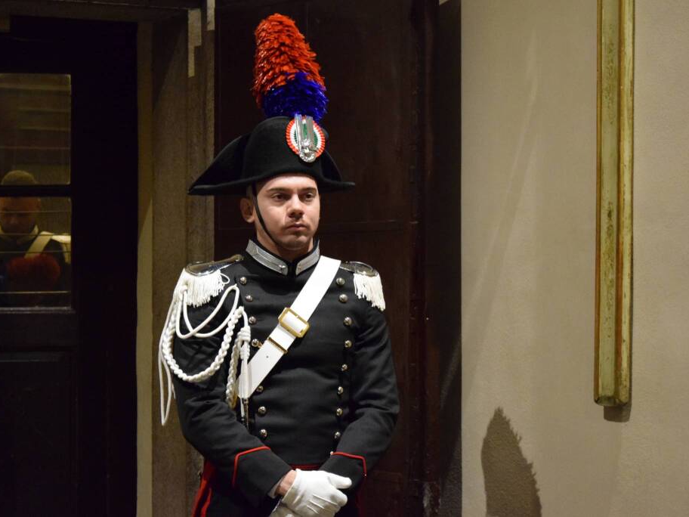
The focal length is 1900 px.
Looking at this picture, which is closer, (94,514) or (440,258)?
(440,258)

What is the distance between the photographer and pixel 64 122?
754 centimetres

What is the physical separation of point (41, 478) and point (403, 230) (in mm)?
2204

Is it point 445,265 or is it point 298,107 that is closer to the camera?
point 298,107

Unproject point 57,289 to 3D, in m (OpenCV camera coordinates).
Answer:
(-1.14, 0.12, 7.53)

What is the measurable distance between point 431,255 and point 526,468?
83 centimetres

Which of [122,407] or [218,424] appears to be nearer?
[218,424]

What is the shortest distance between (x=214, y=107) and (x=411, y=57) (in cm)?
112

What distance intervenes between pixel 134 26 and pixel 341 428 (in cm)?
356

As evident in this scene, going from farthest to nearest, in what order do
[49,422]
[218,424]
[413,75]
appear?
[49,422] > [413,75] > [218,424]

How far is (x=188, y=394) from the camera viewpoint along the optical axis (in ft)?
13.7

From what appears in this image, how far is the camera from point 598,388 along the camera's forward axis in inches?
195

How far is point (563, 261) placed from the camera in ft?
17.9

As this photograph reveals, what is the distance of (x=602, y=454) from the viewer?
16.8ft

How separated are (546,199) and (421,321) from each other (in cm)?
64

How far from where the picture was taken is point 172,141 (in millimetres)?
7191

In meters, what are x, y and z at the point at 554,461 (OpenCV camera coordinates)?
(0.61, 0.58, 5.47)

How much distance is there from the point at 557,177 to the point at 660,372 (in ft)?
2.95

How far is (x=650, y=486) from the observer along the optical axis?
4825 millimetres

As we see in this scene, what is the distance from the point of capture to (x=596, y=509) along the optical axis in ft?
16.9

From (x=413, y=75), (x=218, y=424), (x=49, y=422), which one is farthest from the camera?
(x=49, y=422)

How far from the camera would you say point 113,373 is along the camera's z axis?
752 cm

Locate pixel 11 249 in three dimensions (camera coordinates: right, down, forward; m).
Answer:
(-1.30, -0.04, 7.45)
